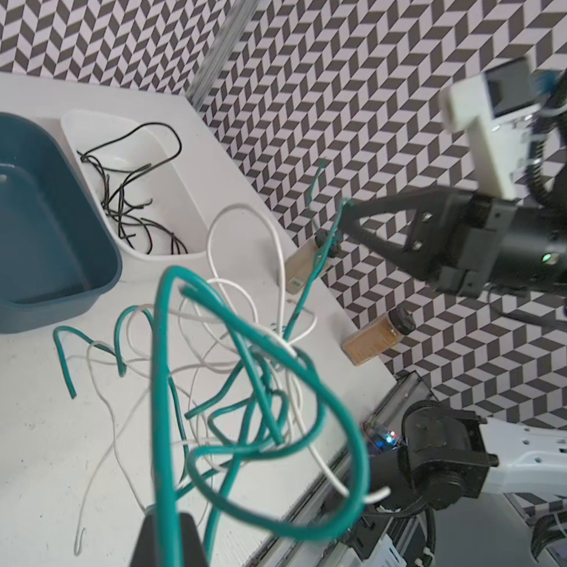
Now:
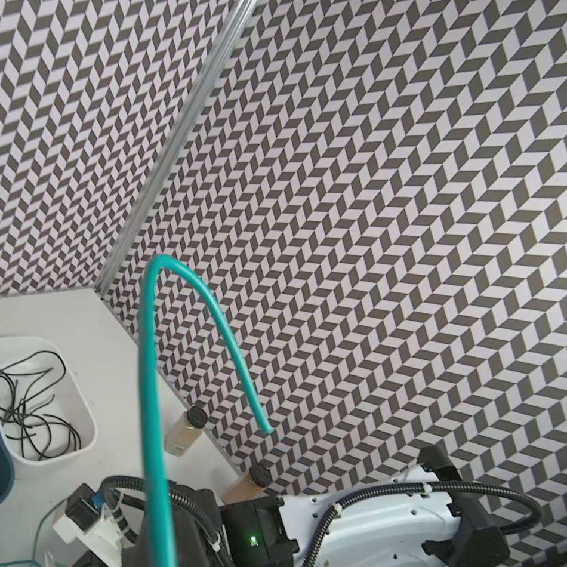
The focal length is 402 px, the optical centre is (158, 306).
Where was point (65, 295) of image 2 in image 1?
[155, 97]
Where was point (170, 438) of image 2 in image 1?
[290, 267]
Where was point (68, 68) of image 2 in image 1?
out of view
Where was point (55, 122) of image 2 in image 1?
out of view
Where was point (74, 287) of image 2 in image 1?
[164, 92]
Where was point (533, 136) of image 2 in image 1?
out of view
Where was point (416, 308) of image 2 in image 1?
out of view
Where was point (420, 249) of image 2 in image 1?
out of view
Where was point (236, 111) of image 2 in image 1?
out of view
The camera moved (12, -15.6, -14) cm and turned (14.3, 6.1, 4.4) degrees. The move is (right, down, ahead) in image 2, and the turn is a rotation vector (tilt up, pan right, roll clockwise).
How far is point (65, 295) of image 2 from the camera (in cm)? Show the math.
Same point in image 1: (155, 97)
Lens distortion: small, but non-square pixels can throw off triangulation
Depth by eye ≈ 104.4 cm
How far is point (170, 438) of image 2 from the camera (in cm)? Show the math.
Same point in image 1: (290, 267)
Lens distortion: small, but non-square pixels can throw off triangulation
Depth by eye ≈ 80.9 cm
